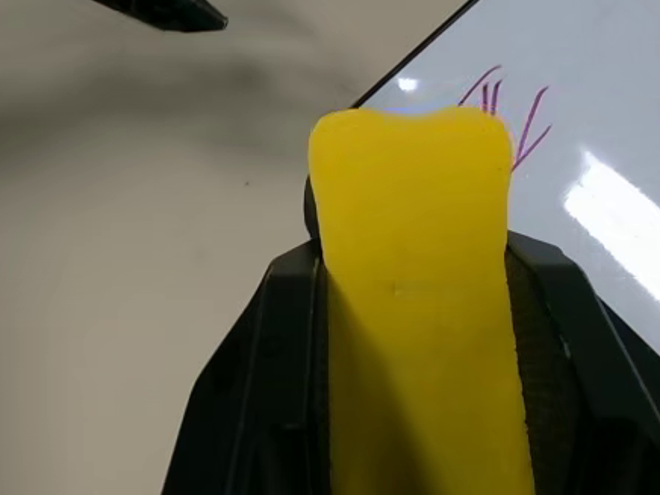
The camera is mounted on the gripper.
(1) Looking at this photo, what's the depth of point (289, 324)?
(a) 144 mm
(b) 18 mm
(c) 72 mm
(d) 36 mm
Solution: (c) 72 mm
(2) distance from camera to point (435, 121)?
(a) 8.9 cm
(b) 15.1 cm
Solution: (a) 8.9 cm
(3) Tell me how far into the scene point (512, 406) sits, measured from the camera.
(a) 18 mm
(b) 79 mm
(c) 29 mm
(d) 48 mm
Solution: (b) 79 mm
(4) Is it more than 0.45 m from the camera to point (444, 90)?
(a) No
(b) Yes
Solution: (a) No
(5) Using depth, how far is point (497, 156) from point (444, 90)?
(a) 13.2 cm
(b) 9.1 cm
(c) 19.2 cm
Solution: (c) 19.2 cm
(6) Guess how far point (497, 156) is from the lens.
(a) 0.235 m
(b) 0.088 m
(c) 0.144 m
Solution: (b) 0.088 m
